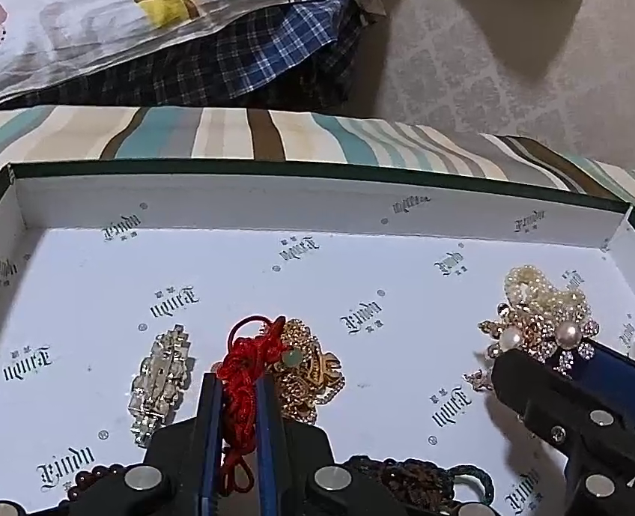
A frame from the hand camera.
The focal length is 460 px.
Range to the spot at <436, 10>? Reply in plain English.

Looking through the camera, the spot at <436, 10> is about 75.9 centimetres away.

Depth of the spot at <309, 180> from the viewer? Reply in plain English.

From the viewpoint of this photo, the spot at <309, 180> is 19.1 centimetres away.

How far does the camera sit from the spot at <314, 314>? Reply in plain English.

From the viewpoint of this photo, the spot at <314, 314> is 17.5 centimetres away.

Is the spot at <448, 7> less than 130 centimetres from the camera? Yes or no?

yes

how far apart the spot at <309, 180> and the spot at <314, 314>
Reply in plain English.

A string stretched from the spot at <309, 180> to the spot at <314, 314> would measure 5.6 centimetres.

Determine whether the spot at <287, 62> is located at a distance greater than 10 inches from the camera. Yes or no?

yes

